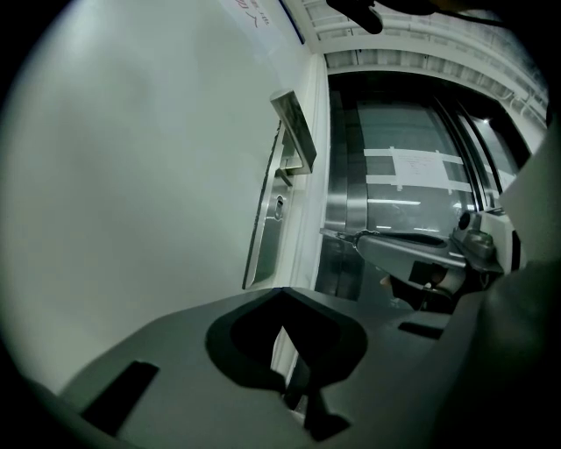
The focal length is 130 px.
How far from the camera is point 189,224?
4.05 inches

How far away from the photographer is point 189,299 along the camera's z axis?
0.102m

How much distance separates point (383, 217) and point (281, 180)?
1.907ft

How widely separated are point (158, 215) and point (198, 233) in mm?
40

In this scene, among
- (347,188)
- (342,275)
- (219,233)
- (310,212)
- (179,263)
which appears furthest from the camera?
(347,188)

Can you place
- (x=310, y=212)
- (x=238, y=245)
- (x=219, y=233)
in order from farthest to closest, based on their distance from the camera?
(x=310, y=212) > (x=238, y=245) > (x=219, y=233)

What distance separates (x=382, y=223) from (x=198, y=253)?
69.6 cm

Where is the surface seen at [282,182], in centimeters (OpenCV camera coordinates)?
(0.4, -7.0, 21.8)

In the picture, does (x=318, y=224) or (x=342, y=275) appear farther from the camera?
(x=342, y=275)

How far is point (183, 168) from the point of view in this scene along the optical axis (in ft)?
0.300

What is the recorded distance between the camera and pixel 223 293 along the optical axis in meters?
0.139

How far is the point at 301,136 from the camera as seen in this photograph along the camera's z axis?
143 millimetres

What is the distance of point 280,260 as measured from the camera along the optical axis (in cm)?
24.0

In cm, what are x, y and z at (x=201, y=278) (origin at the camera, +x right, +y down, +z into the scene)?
(-7.8, 5.4, 11.4)

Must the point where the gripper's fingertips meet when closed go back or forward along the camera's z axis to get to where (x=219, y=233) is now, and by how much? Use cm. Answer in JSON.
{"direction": "forward", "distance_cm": 2.3}

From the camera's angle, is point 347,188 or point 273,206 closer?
point 273,206

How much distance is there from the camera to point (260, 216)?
0.615 ft

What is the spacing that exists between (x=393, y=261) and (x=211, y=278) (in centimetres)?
17.6

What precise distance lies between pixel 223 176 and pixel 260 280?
0.494 feet

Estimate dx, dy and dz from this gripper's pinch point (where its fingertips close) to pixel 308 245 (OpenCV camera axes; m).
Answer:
(0.052, -0.008, 0.170)

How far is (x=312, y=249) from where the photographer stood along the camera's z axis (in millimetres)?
294

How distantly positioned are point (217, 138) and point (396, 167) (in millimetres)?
831

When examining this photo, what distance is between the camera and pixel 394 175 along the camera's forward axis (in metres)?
0.538

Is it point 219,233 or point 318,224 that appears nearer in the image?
point 219,233

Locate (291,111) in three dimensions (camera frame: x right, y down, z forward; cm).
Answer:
(1.1, -11.7, 11.2)

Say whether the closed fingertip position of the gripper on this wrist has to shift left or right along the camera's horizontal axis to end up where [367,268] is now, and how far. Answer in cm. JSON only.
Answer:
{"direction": "right", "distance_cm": 38.5}

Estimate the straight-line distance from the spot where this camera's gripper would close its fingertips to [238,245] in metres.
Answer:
0.083
